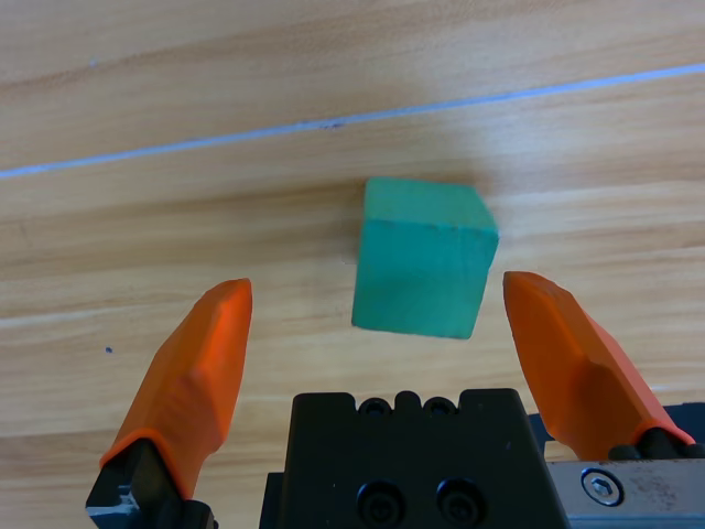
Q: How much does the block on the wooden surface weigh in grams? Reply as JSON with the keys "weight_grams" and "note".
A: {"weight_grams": null, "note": "The block's weight can't be told from a photo."}
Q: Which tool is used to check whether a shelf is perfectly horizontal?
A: A spirit level
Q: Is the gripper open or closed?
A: Open
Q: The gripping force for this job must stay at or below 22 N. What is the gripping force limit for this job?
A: The gripping force limit is 22 N.
Q: Please tell me the depth of the green cube at pixel <424, 259> as seen from the camera. Give it in mm. Number only.
A: 130
Q: How much jaw opening does the green cube at pixel <424, 259> require, in mm? Number only.
A: 40
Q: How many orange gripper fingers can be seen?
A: There are two orange gripper fingers in view.
